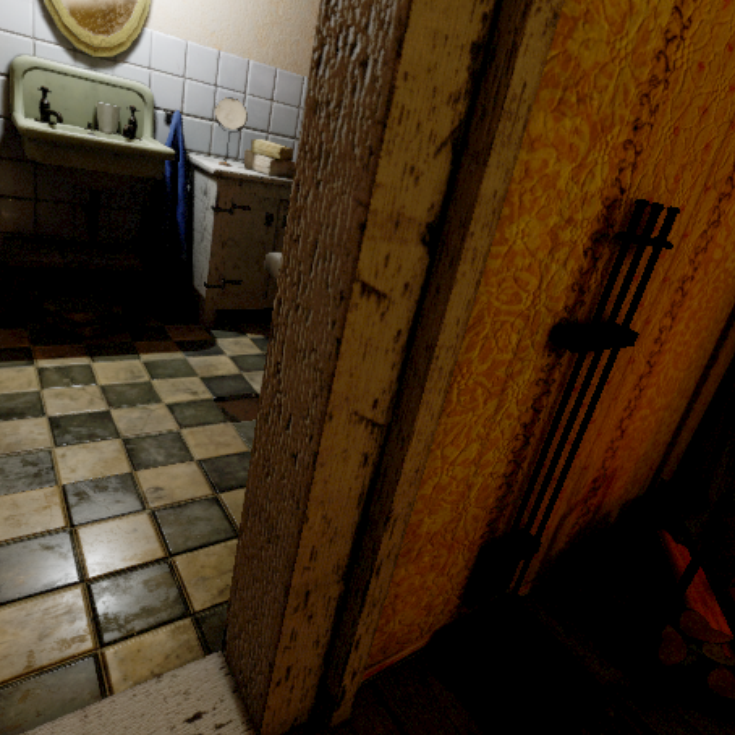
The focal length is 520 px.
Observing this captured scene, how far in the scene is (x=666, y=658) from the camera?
1.34m

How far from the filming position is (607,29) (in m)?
0.78

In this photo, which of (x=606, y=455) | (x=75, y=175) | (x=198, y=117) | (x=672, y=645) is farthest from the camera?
(x=198, y=117)

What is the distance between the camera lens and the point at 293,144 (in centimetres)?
331

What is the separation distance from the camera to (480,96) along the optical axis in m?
0.69

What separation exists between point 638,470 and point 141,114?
2.91m

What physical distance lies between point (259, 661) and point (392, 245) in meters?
0.88

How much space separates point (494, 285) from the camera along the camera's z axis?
2.96 feet

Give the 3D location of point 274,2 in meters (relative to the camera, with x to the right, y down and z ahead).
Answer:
(-0.52, -2.07, 2.87)

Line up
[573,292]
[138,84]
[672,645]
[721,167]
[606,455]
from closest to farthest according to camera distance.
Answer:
1. [573,292]
2. [721,167]
3. [672,645]
4. [606,455]
5. [138,84]

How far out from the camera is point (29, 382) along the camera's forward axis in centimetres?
218

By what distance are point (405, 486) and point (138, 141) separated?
2507 millimetres

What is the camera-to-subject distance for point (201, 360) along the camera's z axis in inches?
105

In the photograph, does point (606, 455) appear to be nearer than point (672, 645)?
No

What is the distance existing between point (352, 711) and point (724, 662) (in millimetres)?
965

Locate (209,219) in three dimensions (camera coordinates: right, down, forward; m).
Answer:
(-0.85, -0.81, 2.82)

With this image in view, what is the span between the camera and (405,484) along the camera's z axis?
3.06 feet

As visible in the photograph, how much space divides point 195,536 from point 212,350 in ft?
4.44

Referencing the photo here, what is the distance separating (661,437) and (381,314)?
56.4 inches

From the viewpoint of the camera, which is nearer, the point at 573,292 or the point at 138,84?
the point at 573,292

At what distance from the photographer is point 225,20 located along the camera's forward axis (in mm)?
2785

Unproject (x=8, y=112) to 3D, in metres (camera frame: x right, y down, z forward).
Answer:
(-1.70, -1.22, 2.50)

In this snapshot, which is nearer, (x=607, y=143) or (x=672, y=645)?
(x=607, y=143)
